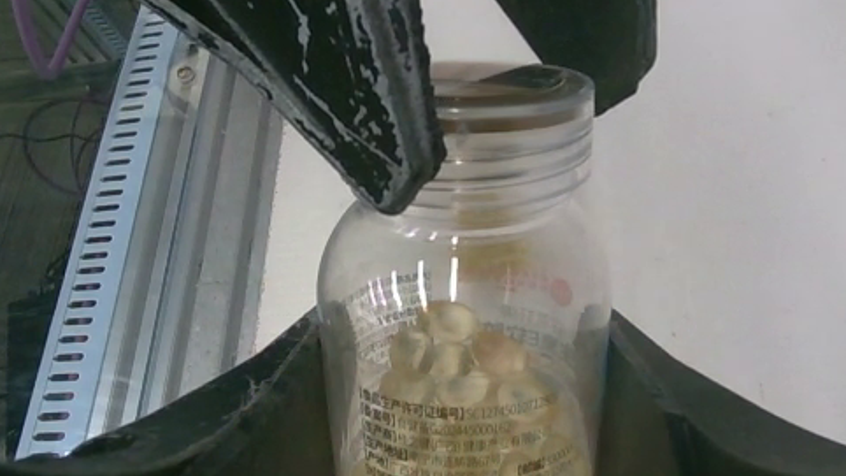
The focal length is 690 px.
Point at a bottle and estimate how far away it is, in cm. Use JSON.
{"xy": [466, 302], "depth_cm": 9.9}
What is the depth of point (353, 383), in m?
0.108
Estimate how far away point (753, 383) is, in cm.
34.4
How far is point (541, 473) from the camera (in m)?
0.110
